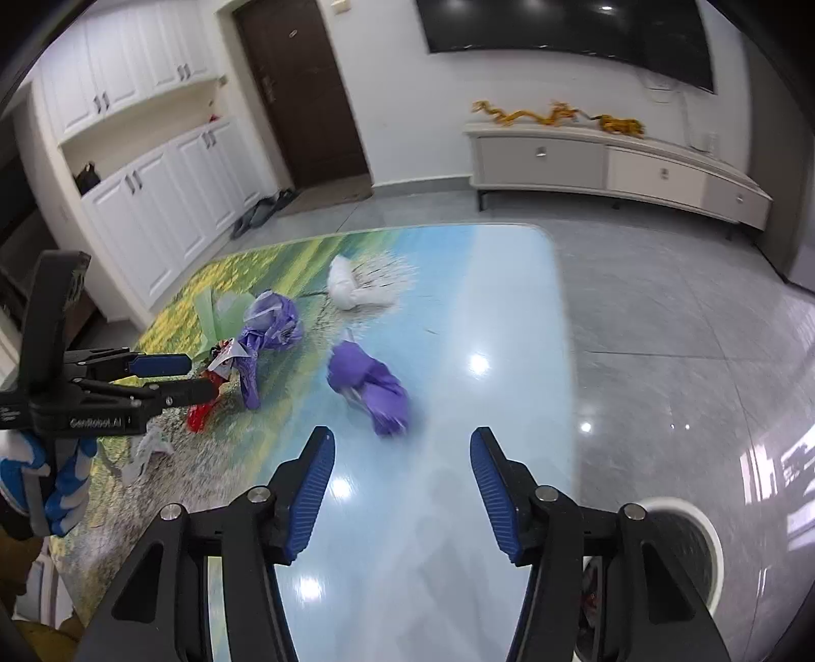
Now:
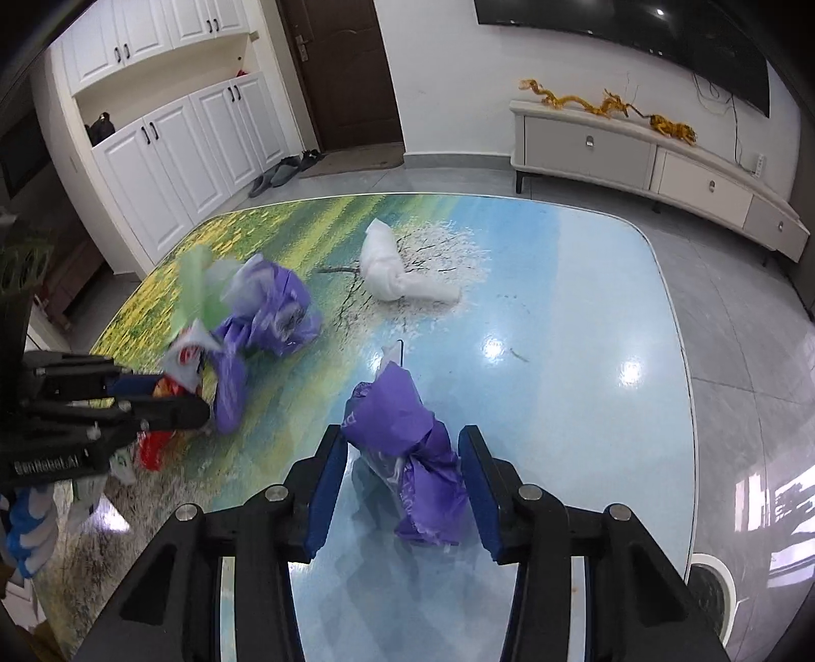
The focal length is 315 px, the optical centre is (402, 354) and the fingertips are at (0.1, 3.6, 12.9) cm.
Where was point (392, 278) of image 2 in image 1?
[348, 294]
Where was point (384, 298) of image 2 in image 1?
[345, 307]
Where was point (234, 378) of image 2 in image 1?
[256, 372]
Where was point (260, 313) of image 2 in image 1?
[271, 329]
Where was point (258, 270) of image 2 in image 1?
[269, 300]
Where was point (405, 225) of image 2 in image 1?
[360, 256]
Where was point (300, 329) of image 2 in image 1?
[292, 335]
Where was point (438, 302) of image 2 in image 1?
[379, 306]
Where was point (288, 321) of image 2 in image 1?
[287, 331]
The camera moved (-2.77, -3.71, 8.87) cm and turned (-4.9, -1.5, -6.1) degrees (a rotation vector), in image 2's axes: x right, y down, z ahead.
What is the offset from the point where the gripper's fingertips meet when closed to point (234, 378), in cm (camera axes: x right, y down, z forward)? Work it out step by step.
Match in image 1: (256, 372)
Lens distortion: too large to triangulate
Depth by eye ≈ 14.1 cm
Right of the camera ≈ -8.4 cm
Down from the camera ≈ 1.2 cm
Offset = (right, down, depth) - fingertips = (-8.4, 1.2, 14.1) - (0.1, 3.6, 12.9) = (-8.5, -2.4, 1.2) cm
Is that point where the fingertips would close? no
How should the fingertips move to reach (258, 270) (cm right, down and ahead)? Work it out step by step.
Match in image 1: (269, 300)
Lens distortion: too large to triangulate
Depth by eye ≈ 15.1 cm
Right of the camera ≈ -7.7 cm
Down from the camera ≈ -4.5 cm
Offset = (right, down, depth) - fingertips = (-7.7, -4.5, 15.1) - (0.1, 3.6, 12.9) = (-7.8, -8.1, 2.2) cm
Is that point where the fingertips would close? no
